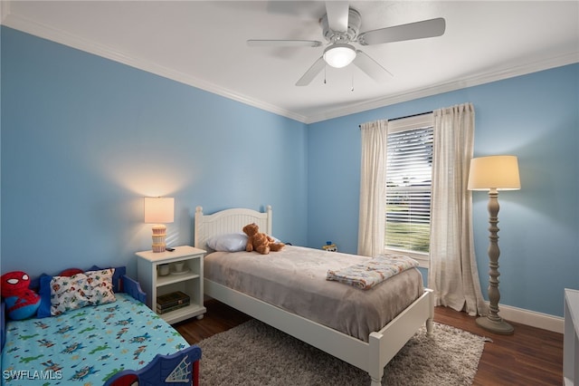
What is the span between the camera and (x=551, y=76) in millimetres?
2682

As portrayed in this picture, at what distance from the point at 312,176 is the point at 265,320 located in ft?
9.44

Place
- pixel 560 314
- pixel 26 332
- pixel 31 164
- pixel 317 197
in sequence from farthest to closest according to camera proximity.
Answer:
pixel 317 197 > pixel 560 314 > pixel 31 164 > pixel 26 332

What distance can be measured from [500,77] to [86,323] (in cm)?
447

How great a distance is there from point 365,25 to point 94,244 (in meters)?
3.09

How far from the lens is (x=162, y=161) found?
9.82 feet

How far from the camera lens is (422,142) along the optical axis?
3.53 m

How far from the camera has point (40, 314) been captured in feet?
6.57

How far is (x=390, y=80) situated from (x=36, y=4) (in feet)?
10.9

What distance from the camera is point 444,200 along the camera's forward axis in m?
3.22

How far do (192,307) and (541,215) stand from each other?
3.70m

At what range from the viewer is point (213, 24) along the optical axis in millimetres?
2207

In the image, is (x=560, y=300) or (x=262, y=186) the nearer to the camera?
(x=560, y=300)

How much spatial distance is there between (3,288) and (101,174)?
3.62ft

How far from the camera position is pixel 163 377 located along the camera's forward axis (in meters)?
1.33

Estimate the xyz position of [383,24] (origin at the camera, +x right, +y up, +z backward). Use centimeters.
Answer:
(76, 137, -219)

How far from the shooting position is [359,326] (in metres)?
1.74

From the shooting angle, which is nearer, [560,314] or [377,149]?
[560,314]

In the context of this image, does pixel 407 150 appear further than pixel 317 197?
No

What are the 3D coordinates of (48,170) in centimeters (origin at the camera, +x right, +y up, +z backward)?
(-205, 19, -229)

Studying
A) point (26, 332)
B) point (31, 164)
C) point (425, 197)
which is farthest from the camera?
point (425, 197)

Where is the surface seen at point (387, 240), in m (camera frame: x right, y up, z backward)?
(1.40, -0.68, -3.83)

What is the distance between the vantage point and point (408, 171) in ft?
12.0
